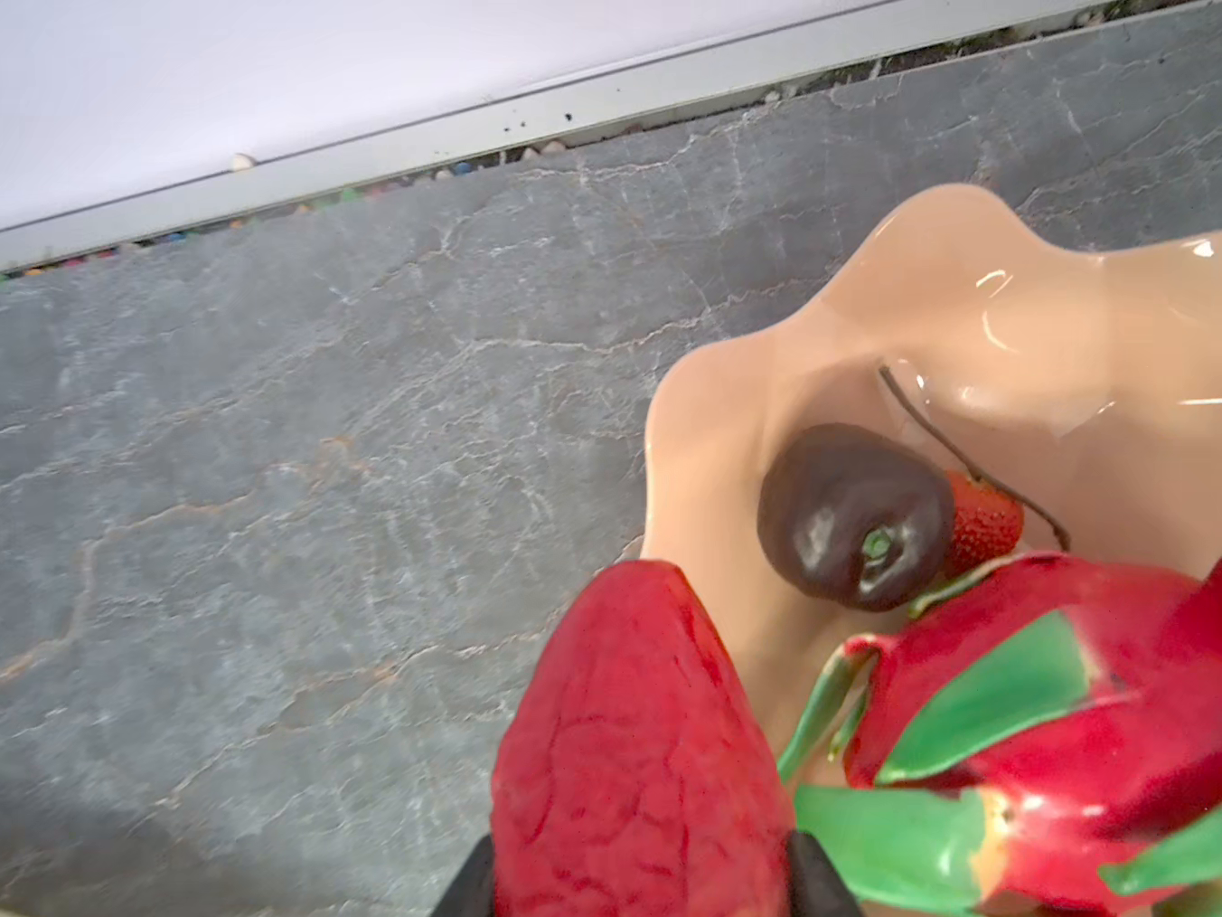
What's the distance to the dragon fruit at (1079, 714) from the camera position? Tell me briefly.

Looks like 0.149 m.

Where in the image do you see the dark brown ball, and how far from the camera (in meters)?

(846, 515), 0.186 m

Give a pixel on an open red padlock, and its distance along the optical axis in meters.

This photo doesn't show any open red padlock.

Give a pixel on the red strawberry, and its distance along the optical axis in meters.

(637, 799), 0.078 m

Point to a peach bowl, then give the depth in meters.

(1175, 310), 0.187 m

